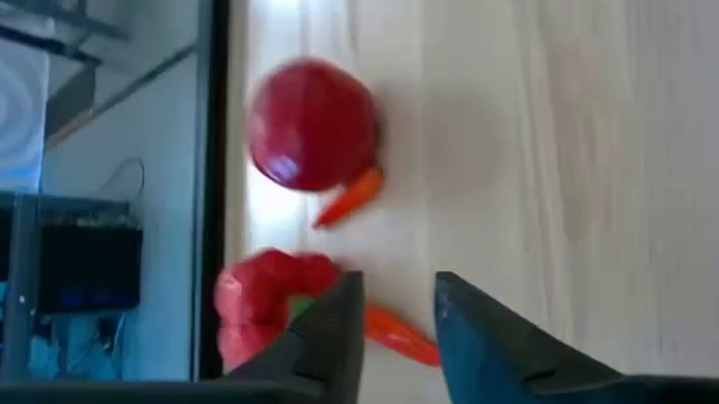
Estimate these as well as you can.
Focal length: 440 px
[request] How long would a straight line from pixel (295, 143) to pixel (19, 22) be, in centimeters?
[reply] 386.6 cm.
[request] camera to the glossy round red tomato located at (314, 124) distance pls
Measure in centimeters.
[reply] 20.4 cm.
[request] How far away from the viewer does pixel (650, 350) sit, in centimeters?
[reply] 14.4 cm.
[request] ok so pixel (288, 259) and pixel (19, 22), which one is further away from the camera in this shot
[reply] Pixel (19, 22).
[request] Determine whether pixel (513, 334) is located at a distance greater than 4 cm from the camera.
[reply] Yep.
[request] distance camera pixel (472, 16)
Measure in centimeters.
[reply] 20.4 cm.
